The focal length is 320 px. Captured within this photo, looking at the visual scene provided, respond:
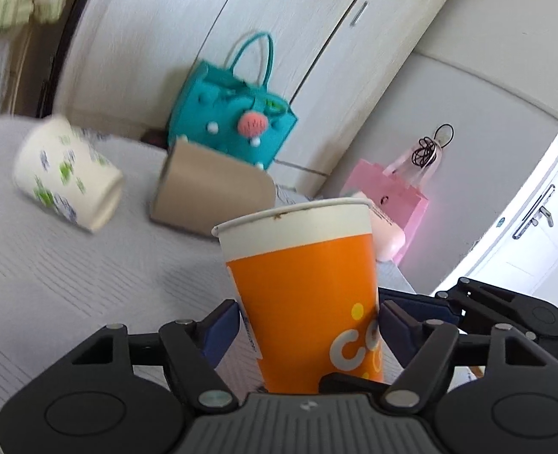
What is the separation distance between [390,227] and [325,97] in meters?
0.733

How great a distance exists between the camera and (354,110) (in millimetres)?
1104

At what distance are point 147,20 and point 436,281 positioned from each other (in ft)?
3.469

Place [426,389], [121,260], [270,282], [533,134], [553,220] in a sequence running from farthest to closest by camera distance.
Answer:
[553,220] > [533,134] > [121,260] > [270,282] > [426,389]

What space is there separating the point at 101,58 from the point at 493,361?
35.39 inches

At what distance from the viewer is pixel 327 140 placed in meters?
1.148

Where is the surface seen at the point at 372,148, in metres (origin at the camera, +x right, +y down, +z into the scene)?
(0.351, -0.300, 1.142)

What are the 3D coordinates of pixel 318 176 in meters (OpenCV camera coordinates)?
(0.158, -0.202, 1.262)

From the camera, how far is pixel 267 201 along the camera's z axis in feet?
0.945

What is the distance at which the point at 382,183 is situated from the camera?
980 millimetres

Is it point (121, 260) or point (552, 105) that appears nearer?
point (121, 260)

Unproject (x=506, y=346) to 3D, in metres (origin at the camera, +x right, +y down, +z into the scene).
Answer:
(0.071, 0.038, 0.077)

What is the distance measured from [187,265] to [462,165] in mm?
869

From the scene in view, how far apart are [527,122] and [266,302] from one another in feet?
3.028

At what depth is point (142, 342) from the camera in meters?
0.091

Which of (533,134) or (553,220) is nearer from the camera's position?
(533,134)

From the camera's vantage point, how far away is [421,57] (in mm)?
1002

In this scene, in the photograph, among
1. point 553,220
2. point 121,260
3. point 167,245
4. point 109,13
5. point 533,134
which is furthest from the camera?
point 553,220

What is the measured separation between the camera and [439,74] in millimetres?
932

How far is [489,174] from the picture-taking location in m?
0.744

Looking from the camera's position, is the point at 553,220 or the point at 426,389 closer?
the point at 426,389

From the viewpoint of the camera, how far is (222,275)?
26.7 cm

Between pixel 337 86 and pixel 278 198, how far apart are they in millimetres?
736
